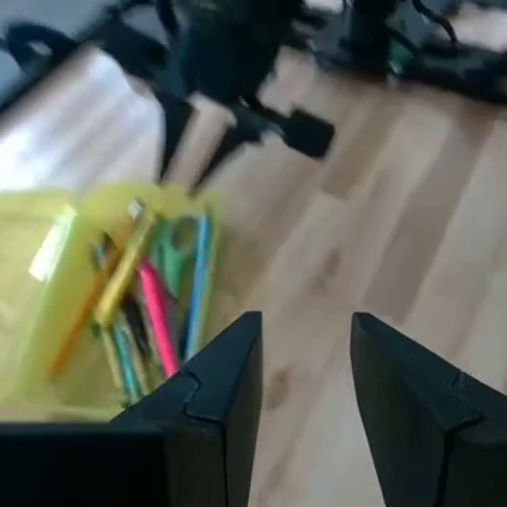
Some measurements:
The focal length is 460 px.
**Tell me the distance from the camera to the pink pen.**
Roughly 15.9 inches.

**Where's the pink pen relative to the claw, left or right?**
Left.

